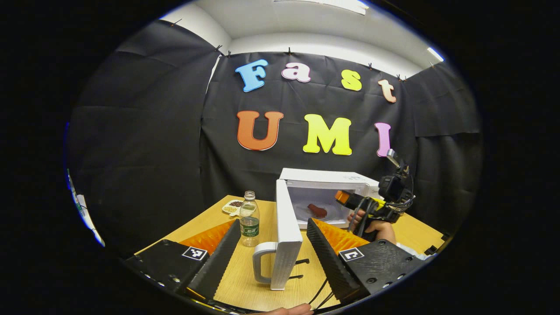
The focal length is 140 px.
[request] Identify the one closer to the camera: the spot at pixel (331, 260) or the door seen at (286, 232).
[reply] the spot at pixel (331, 260)
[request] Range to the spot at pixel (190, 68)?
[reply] 574 millimeters
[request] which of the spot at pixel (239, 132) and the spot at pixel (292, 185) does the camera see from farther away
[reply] the spot at pixel (239, 132)
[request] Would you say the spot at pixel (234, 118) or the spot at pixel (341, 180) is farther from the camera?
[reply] the spot at pixel (234, 118)
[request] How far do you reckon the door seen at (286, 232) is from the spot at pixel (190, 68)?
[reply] 1040 millimeters
